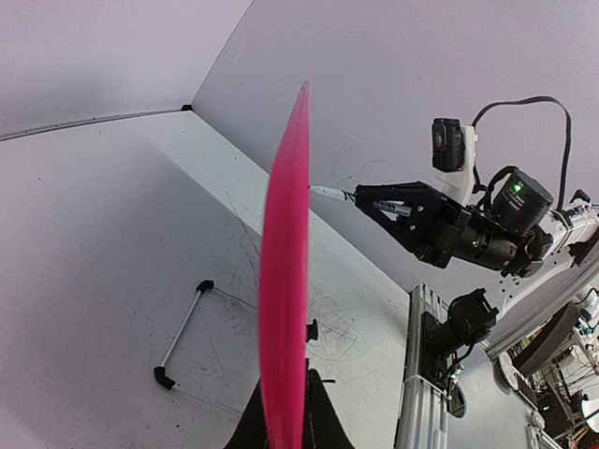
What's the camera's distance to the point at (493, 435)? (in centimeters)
47.2 centimeters
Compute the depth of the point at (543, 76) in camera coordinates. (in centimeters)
47.2 centimeters
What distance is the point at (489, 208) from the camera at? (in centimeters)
31.1 centimeters
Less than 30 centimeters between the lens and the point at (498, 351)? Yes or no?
no
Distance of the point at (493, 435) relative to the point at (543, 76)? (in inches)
29.9 inches
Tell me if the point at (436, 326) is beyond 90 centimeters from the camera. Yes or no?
no
